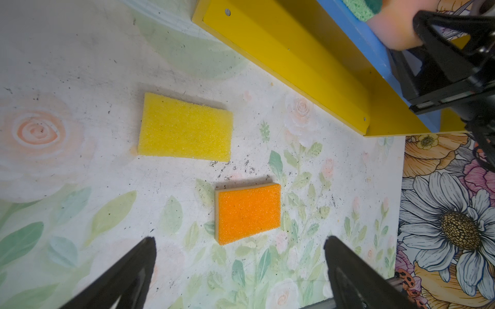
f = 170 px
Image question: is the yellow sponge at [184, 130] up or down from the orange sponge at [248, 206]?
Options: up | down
up
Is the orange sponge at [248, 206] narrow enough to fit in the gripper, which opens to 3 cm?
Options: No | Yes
No
